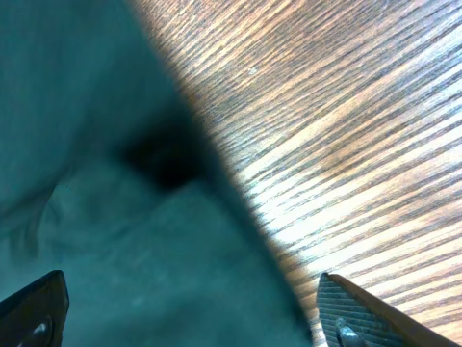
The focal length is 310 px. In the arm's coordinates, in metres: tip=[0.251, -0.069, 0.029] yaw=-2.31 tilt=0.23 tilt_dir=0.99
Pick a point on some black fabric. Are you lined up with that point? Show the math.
Black fabric: at (60, 174)
Going straight down, the gripper lands at: (221, 212)
Offset right in the picture ≈ -0.075 m
Offset up in the picture ≈ 0.008 m
Picture right, in the arm's axes = (cos(yaw), sin(yaw)) = (cos(-2.31), sin(-2.31)) = (-0.674, -0.739)
Picture up, in the arm's axes = (-sin(yaw), cos(yaw)) = (0.739, -0.674)
Move = offset right × picture right + offset up × picture up = -0.075 × (-0.674, -0.739) + 0.008 × (0.739, -0.674) = (0.056, 0.050) m
Target = tip + move = (0.251, -0.069) + (0.056, 0.050) = (0.307, -0.019) m
Distance to move = √(0.056² + 0.050²) = 0.075 m
Lined up (within 0.02 m)? 0.075 ≥ 0.02, so no
